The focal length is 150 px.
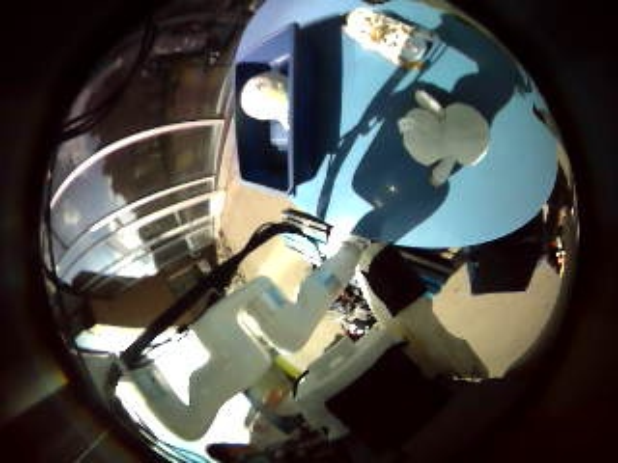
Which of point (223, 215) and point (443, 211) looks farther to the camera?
point (223, 215)

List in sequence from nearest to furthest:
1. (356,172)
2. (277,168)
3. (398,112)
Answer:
(398,112), (356,172), (277,168)

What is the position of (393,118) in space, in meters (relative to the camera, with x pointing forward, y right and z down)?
(0.205, 0.155, -0.200)

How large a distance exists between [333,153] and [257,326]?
39.8 cm

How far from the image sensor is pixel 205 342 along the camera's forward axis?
0.184 m

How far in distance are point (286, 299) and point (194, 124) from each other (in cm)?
207.0

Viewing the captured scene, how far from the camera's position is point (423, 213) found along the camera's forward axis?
0.240 metres

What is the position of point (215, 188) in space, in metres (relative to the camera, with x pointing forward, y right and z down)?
(2.404, -1.739, -0.734)

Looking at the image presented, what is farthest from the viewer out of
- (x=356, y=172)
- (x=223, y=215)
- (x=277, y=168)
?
(x=223, y=215)

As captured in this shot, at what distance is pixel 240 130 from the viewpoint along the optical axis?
35.5 centimetres

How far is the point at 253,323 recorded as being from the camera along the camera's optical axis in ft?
0.785

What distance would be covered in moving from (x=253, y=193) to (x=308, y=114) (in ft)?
6.194

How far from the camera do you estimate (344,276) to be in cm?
36.6

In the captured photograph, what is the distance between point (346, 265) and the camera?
0.385 meters

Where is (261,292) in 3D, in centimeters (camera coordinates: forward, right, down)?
(27.9, -9.6, 13.4)

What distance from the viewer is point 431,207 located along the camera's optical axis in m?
0.226

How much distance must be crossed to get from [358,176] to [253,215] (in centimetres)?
213.2

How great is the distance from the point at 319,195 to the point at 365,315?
54.7 cm

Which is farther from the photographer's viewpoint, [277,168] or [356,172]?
[277,168]

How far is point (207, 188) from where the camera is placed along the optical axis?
2.359 m

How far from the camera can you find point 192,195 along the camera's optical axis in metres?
2.234

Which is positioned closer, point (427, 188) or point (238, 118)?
point (427, 188)

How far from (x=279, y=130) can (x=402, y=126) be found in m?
0.328
